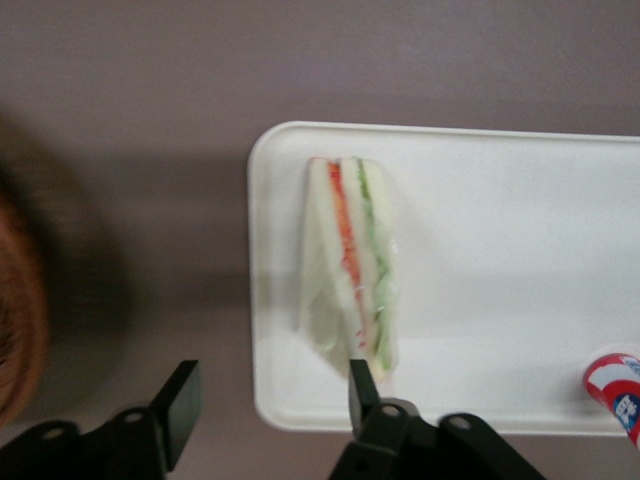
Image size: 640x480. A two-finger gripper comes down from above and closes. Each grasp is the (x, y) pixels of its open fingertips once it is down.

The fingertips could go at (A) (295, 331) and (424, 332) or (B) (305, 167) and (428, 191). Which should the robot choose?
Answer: A

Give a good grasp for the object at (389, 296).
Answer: [[287, 293], [428, 311]]

